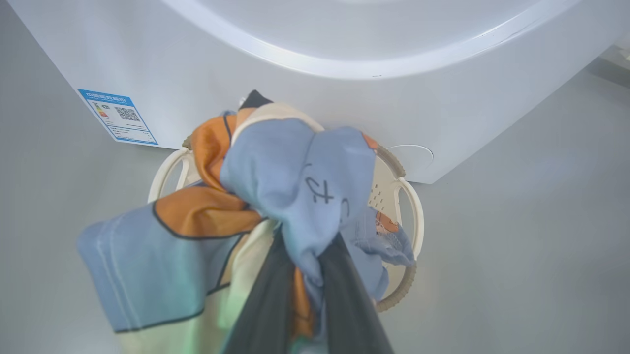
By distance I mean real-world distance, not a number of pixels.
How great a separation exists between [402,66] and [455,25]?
0.202ft

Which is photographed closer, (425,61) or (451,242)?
(425,61)

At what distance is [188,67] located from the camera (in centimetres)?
27.6

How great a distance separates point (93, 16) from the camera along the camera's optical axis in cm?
22.2

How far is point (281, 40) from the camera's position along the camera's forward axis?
0.846 feet

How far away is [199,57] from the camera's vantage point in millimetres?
264

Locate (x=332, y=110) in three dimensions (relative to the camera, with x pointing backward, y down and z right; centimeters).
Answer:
(-33.1, -8.3, 3.0)

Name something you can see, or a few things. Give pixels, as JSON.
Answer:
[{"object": "blue label sticker", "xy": [118, 117]}, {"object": "basket", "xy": [413, 217]}]

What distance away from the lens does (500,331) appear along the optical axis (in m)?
0.374

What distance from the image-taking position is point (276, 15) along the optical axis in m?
0.237

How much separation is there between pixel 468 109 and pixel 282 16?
0.265m

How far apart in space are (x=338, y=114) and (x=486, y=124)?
0.220m

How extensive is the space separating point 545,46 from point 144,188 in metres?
0.589

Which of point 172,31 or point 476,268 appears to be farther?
point 476,268

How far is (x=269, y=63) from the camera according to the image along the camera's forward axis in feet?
0.880

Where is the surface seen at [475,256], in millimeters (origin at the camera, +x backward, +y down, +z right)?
(-435, 162, 309)

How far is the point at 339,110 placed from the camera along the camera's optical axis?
328mm

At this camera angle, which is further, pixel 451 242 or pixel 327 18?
pixel 451 242
